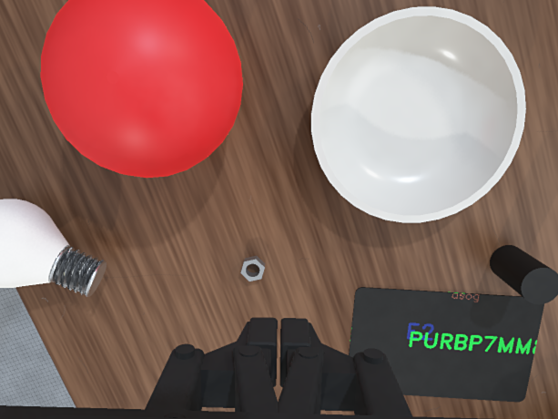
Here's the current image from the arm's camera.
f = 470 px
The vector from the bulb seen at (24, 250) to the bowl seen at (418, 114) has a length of 0.166 metres.
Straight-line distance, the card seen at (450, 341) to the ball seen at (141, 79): 0.178 metres.
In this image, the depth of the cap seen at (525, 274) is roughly 0.183 metres.
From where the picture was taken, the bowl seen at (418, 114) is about 0.193 metres away.
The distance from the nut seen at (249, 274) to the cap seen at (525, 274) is 0.112 metres.
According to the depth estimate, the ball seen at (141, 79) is 0.130 metres from the camera.
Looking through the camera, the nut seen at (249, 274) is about 0.210 metres away.
